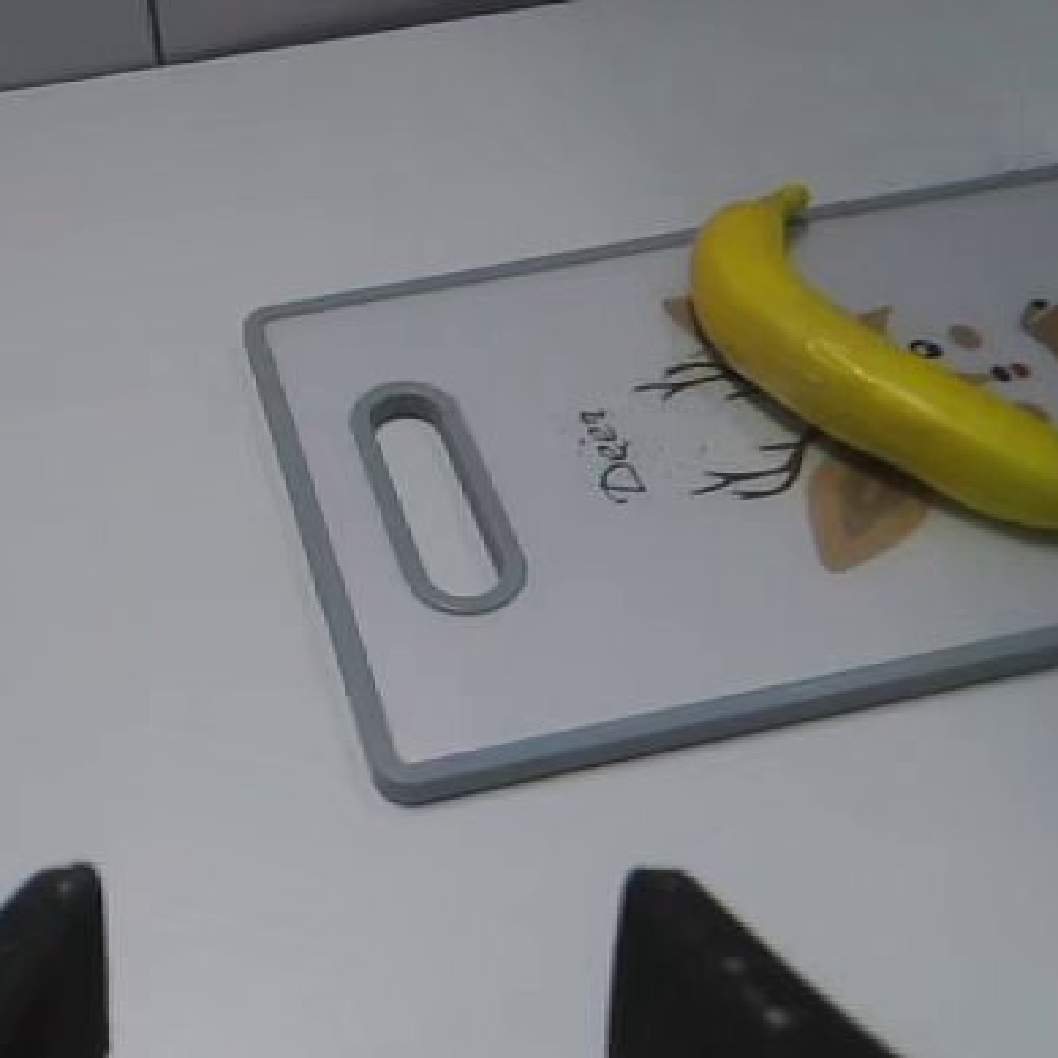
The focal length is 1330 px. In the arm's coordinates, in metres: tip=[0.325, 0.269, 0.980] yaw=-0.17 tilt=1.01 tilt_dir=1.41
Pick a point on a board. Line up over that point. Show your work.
Board: at (648, 738)
Going straight down, the gripper lands: below the image
Error right in the image ~ 0.089 m
Error up in the image ~ 0.162 m
Image right, in the arm's axes = (cos(yaw), sin(yaw)) = (cos(-0.17), sin(-0.17)) = (0.986, -0.169)
Image up, in the arm's axes = (-sin(yaw), cos(yaw)) = (0.169, 0.986)
Move = error right * image right + error up * image up = 0.089 * (0.986, -0.169) + 0.162 * (0.169, 0.986) = (0.115, 0.145) m
New position = tip + move = (0.325, 0.269) + (0.115, 0.145) = (0.440, 0.414) m
Distance to move = sqrt(0.115**2 + 0.145**2) = 0.185 m
Lined up before the move (within 0.02 m)? 0.185 >= 0.02, so no
